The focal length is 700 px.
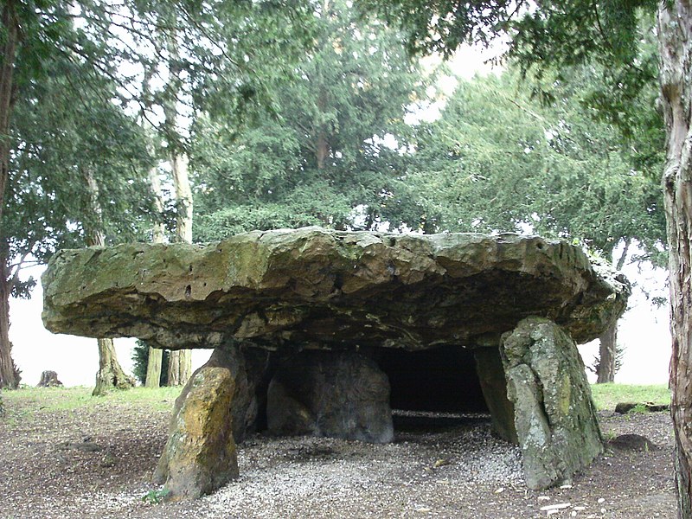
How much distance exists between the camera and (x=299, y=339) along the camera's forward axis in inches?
309

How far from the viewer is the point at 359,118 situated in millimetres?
20047

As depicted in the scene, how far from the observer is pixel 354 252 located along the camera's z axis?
18.7 feet

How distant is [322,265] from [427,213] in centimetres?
1422

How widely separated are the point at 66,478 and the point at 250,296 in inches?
97.5

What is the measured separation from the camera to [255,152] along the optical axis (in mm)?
19156

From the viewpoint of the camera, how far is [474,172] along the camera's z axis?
1780cm

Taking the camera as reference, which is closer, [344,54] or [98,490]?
[98,490]

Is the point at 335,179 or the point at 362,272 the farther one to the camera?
the point at 335,179

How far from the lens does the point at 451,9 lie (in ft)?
26.3

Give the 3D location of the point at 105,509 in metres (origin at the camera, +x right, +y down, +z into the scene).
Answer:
(-1.90, 1.97, 5.54)

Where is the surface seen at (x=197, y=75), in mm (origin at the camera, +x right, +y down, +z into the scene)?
(-2056, -2548, 9742)

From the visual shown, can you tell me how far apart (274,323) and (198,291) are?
1.02 metres

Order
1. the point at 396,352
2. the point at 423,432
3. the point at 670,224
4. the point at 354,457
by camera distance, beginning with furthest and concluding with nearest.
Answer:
the point at 396,352, the point at 423,432, the point at 354,457, the point at 670,224

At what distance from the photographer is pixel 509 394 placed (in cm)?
631

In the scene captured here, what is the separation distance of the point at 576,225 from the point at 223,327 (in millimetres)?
10613

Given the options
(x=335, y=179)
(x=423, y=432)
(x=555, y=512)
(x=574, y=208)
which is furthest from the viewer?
(x=335, y=179)

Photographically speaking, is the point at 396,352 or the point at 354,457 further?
the point at 396,352

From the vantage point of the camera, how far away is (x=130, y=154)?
10297 mm

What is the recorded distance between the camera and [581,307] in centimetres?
713

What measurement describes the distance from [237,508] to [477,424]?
4782 mm

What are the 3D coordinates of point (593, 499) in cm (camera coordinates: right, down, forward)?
(186, 180, 526)

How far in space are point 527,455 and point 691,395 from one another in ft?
10.4
